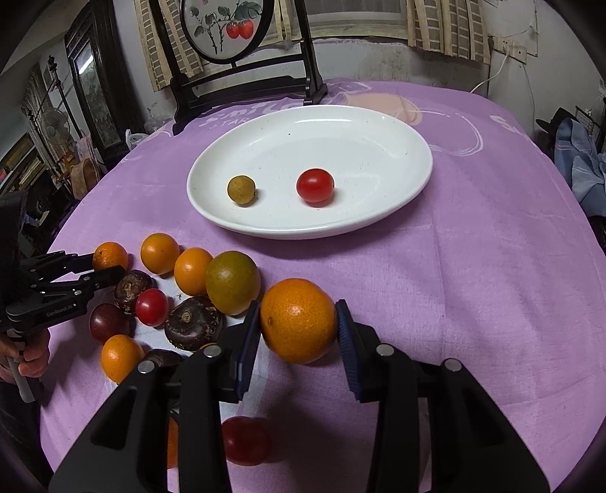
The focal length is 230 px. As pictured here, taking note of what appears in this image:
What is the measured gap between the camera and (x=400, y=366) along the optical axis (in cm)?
6.8

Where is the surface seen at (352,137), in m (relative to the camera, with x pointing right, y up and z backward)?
(0.067, 0.142, -0.270)

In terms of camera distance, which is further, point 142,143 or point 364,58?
point 364,58

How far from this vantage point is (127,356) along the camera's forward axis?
4.48 inches

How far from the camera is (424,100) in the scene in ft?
1.051

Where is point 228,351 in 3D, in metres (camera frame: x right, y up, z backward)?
(-0.027, -0.040, -0.080)

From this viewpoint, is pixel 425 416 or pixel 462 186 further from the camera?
pixel 462 186

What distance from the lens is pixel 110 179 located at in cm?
36.8

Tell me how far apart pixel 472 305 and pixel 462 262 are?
35 millimetres

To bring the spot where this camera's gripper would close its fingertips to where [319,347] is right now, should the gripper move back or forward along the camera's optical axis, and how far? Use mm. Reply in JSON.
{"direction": "back", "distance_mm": 26}

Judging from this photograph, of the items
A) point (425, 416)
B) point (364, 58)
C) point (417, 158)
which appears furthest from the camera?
point (364, 58)

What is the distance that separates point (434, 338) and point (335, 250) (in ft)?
0.313

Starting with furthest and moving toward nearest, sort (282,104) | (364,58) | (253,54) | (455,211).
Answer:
(253,54), (364,58), (282,104), (455,211)

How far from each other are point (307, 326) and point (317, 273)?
0.065 m

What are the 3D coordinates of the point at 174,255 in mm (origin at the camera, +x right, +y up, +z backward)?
(-110, -6, -182)

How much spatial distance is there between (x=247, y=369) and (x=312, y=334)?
3.4cm

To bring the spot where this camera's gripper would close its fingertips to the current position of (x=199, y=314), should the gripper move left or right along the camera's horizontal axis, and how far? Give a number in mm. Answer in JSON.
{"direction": "left", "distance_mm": 67}

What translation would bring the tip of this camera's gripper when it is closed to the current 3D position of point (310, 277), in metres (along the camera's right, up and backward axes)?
(0.006, 0.015, -0.034)

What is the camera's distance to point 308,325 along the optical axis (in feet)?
0.335

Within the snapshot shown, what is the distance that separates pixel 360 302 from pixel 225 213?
0.138 meters

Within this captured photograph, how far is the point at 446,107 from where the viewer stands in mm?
297

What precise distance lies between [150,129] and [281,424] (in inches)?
67.62

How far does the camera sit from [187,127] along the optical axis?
1.537 feet

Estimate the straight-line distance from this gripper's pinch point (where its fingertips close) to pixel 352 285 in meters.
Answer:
0.043

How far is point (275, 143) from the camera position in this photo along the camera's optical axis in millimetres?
292

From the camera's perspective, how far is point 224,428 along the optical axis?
8.8 centimetres

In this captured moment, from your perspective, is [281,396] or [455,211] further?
[455,211]
